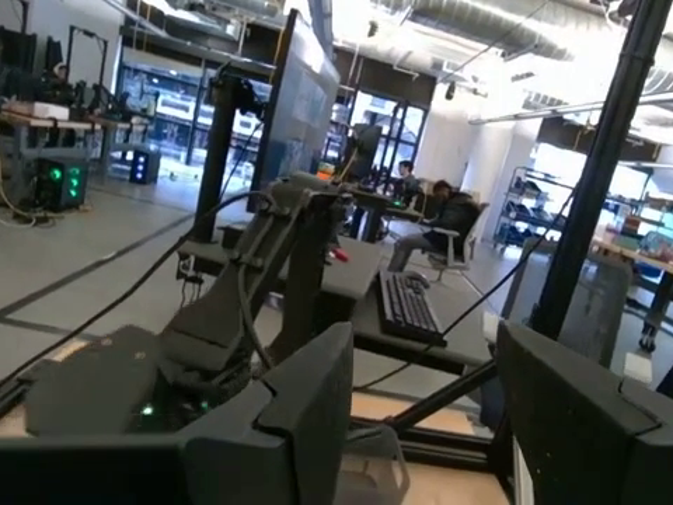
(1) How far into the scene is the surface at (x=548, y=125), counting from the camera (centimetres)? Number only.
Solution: 531.0
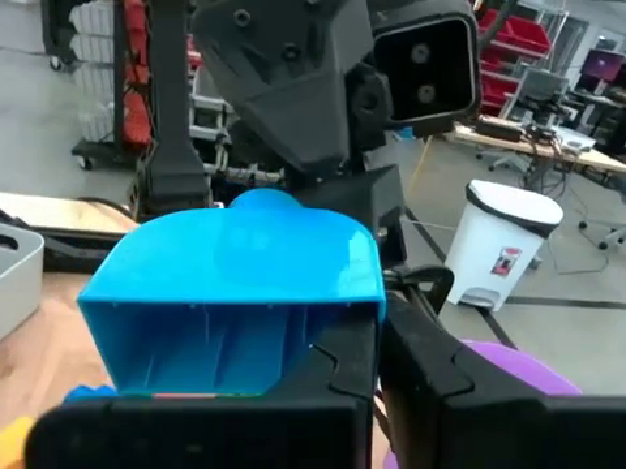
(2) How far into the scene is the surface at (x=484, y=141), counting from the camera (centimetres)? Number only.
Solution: 223.4
